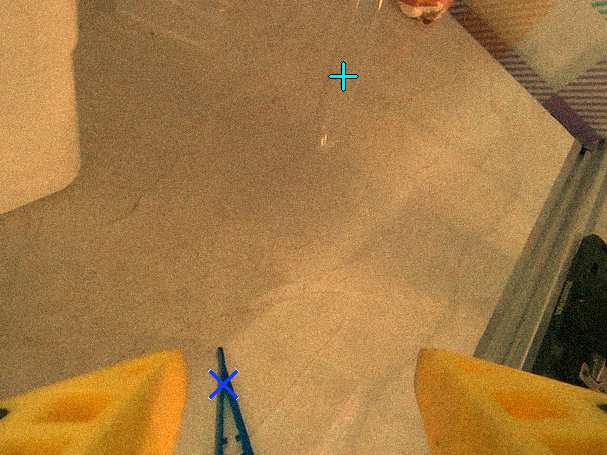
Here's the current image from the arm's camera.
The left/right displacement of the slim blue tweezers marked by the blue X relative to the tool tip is 4.1 cm left.
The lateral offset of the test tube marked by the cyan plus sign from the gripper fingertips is 4.2 cm right.
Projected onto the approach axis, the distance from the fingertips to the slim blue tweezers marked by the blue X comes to 7.7 cm.
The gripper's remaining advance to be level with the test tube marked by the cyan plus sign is 29.9 cm.
